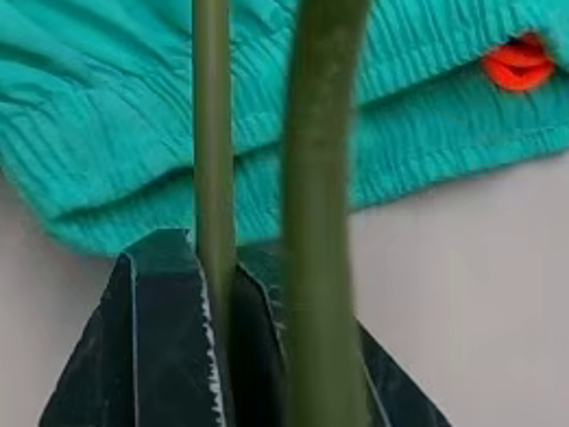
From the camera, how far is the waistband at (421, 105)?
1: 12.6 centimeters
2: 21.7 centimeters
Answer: 2: 21.7 centimeters
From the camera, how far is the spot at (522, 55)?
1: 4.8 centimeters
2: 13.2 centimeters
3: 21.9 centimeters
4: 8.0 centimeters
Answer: 3: 21.9 centimeters
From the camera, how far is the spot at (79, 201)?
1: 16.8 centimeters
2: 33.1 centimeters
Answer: 1: 16.8 centimeters
